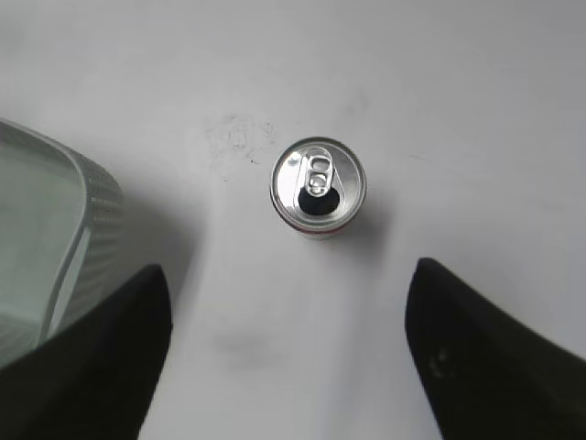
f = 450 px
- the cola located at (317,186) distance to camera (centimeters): 25
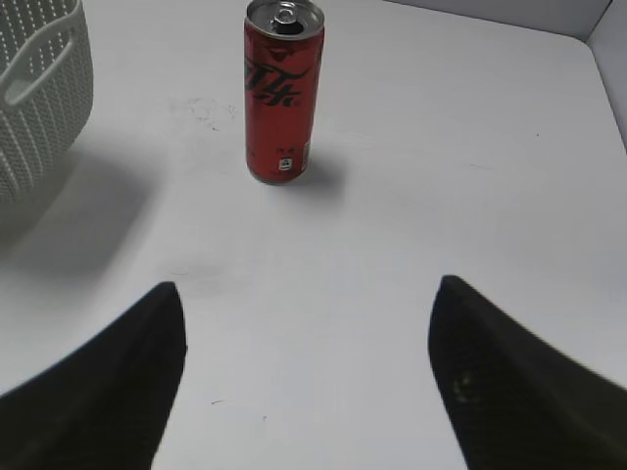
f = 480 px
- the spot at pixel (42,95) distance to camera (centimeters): 29
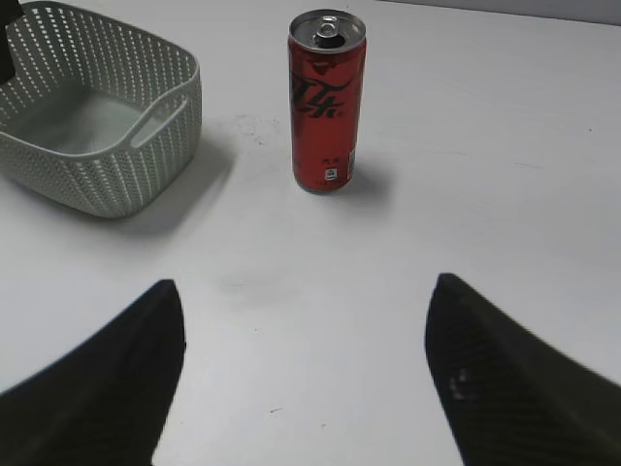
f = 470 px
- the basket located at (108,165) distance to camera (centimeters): 35
